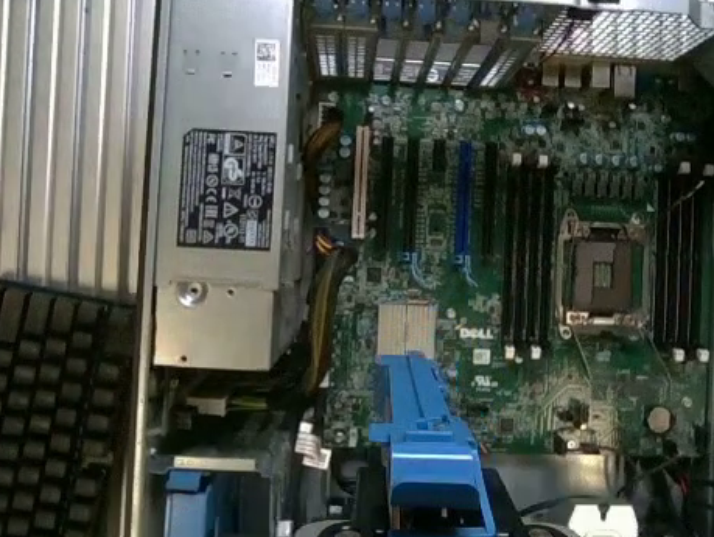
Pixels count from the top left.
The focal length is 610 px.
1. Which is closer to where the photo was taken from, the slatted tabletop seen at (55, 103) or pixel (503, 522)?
pixel (503, 522)
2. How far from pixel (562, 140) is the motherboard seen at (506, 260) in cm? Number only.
10.8
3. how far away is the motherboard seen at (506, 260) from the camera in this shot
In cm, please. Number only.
48.3
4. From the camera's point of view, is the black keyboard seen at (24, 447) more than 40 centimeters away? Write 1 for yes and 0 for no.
1
